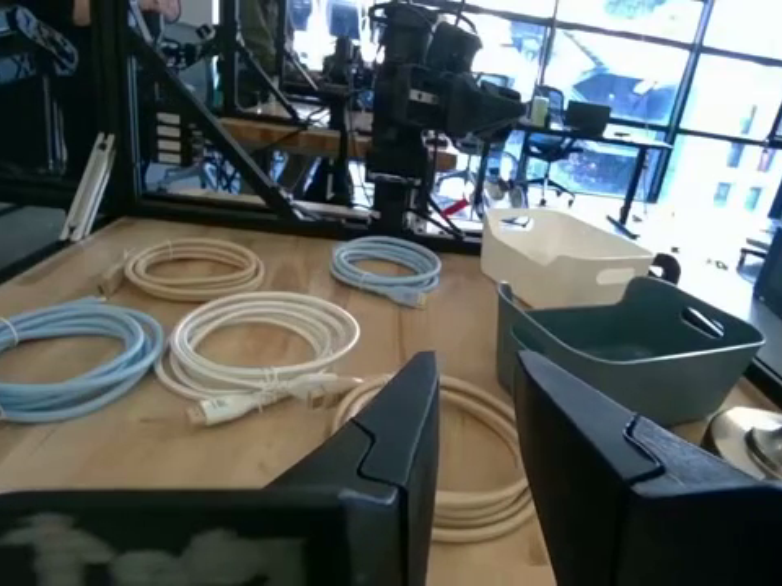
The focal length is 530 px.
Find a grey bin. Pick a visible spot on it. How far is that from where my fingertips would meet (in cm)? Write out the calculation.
Where the fingertips would meet: at (489, 381), depth: about 10.9 cm
Grey bin: at (670, 376), depth: about 38.7 cm
Ahead = object depth - fingertip depth = 38.7 - 10.9 = 27.8 cm
Right of the fingertips: about 16.0 cm
Down from the fingertips: about 4.4 cm
Distance = sqrt(ahead^2 + right^2 + down^2) = sqrt(27.8^2 + 16.0^2 + 4.4^2) = 32.4 cm
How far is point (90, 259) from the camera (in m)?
0.564
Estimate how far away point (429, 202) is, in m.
0.767
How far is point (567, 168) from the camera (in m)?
4.468
